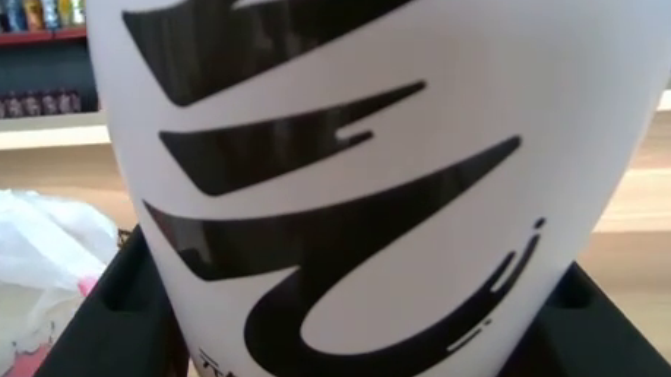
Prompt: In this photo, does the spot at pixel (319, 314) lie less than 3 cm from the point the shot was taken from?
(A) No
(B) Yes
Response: (A)

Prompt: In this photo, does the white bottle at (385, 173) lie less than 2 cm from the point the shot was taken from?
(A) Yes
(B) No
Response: (B)

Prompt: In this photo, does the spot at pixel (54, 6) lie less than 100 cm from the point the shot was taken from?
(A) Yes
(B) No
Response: (B)

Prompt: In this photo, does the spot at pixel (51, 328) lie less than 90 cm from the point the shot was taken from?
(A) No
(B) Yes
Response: (B)

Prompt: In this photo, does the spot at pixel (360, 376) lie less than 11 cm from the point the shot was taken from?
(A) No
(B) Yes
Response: (B)

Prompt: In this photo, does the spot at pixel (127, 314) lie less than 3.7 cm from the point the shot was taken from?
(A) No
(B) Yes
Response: (A)

